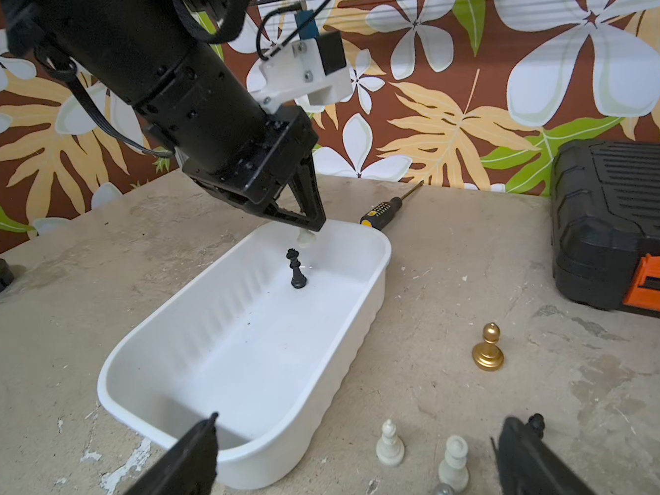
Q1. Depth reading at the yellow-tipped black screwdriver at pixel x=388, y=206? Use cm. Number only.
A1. 47.7

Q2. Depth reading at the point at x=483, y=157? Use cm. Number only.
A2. 54.5

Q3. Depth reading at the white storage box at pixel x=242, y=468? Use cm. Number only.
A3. 19.9

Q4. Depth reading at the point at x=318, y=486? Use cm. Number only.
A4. 22.7

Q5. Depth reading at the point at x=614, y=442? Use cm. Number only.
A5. 21.4

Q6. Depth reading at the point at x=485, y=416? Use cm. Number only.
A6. 24.4

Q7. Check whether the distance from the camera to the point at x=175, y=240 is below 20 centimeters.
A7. No

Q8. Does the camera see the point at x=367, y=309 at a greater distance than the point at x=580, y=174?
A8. No

